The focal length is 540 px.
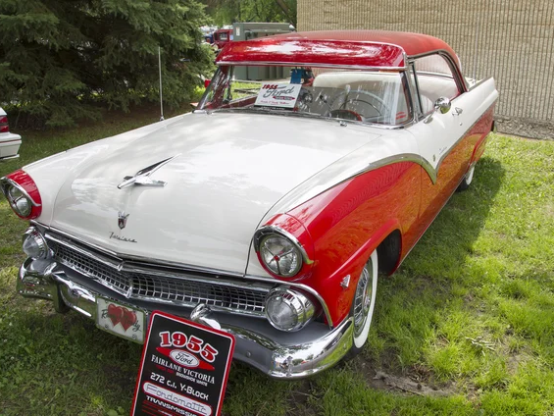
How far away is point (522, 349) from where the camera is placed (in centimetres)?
294

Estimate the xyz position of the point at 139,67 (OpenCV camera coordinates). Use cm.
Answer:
(-217, -222, 844)

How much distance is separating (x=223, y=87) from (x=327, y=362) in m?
2.45

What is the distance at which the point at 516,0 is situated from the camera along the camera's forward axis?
8054 millimetres

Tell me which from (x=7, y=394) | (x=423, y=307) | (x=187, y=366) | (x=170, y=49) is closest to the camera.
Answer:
(x=187, y=366)

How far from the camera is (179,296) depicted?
96.2 inches

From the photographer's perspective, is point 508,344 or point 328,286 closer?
point 328,286

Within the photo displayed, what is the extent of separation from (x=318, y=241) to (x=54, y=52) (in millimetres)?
7495

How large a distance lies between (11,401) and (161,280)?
3.27 ft

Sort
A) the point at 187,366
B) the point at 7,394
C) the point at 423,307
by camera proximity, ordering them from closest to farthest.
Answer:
the point at 187,366
the point at 7,394
the point at 423,307

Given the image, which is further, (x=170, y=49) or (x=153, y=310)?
(x=170, y=49)

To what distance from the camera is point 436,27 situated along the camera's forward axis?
8994 millimetres

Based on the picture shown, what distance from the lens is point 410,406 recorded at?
2494mm

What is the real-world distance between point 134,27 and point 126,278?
629 centimetres

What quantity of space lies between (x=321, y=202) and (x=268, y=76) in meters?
1.81

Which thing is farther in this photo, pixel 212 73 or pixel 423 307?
pixel 212 73

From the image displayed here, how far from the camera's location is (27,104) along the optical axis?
781 centimetres

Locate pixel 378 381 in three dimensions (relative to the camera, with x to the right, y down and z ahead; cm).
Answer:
(52, 88, 272)

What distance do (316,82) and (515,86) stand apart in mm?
5906

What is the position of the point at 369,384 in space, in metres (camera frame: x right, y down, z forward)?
(0.46, 0.88, 2.69)

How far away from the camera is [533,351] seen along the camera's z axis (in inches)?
114

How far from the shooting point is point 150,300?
246 centimetres

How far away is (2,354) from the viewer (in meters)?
2.89
